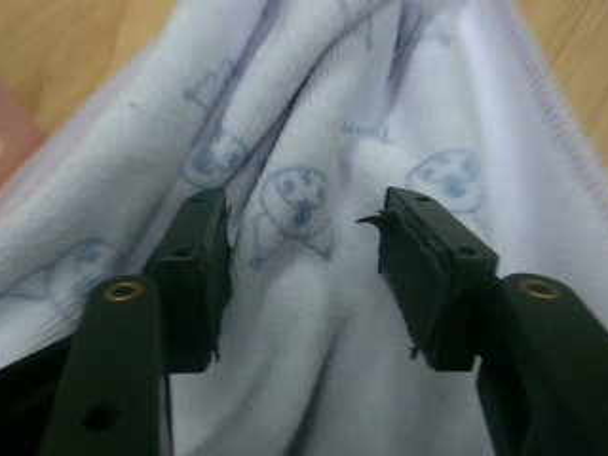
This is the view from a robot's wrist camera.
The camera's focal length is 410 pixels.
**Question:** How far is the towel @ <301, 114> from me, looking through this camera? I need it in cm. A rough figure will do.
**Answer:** It's roughly 11 cm from the lens.

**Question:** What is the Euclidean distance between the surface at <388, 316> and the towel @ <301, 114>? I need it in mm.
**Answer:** It comes to 54 mm.

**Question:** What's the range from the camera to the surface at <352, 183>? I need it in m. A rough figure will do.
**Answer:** Roughly 0.11 m from the viewpoint.

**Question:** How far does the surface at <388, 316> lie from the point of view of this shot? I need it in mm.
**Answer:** It's 98 mm away.

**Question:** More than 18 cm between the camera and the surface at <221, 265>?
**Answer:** no

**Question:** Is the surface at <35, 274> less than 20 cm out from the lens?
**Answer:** yes

